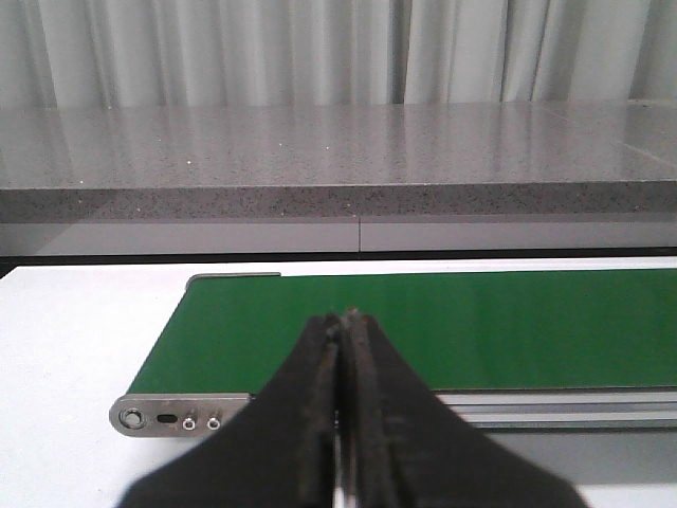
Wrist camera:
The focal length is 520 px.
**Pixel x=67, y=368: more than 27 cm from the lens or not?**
yes

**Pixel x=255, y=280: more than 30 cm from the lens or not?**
yes

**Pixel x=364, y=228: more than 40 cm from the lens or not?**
yes

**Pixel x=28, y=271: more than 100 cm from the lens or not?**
no

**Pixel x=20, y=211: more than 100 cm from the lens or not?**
no

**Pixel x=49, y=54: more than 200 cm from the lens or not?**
no

